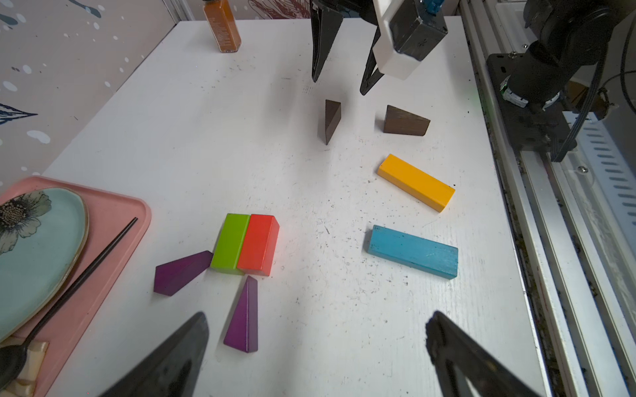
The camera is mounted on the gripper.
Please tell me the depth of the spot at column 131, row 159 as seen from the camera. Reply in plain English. In camera coordinates, the spot at column 131, row 159 has a depth of 14.6 in.
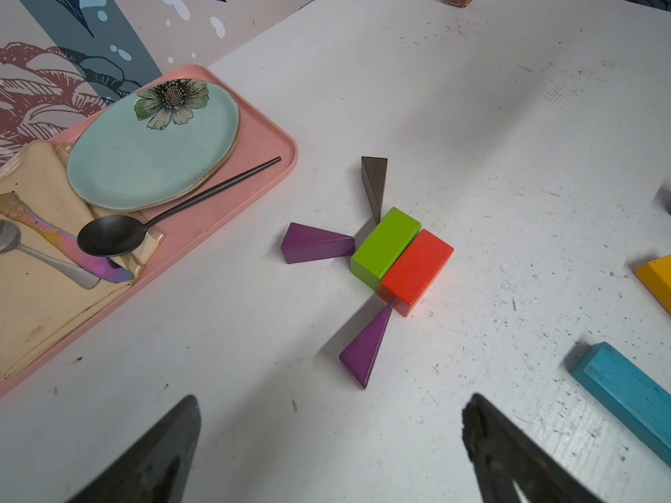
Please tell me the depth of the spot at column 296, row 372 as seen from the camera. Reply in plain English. In camera coordinates, the spot at column 296, row 372 has a depth of 8.7 in.
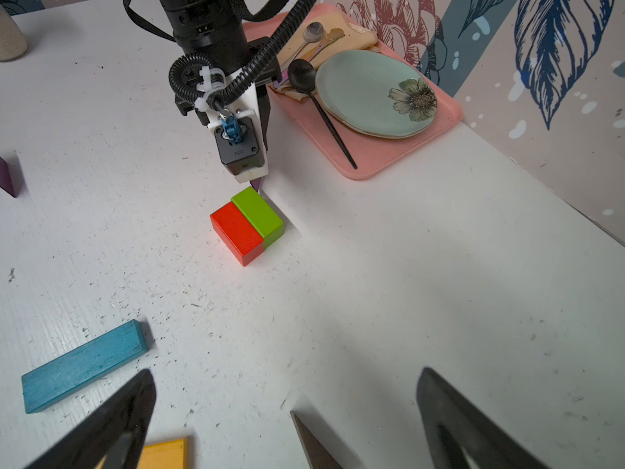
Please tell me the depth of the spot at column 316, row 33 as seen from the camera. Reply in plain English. In camera coordinates, the spot at column 316, row 33 has a depth of 19.4 in.
